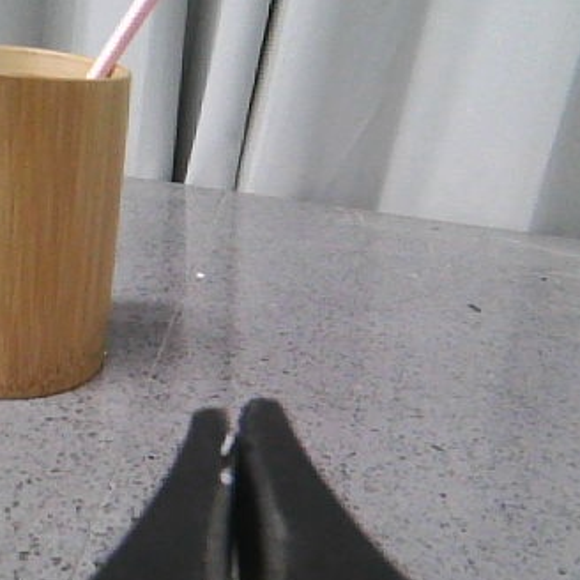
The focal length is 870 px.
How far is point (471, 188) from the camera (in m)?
0.701
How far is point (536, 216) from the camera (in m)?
0.691
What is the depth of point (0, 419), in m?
0.331
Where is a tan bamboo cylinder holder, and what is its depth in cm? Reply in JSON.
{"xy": [18, 138], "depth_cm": 31.1}
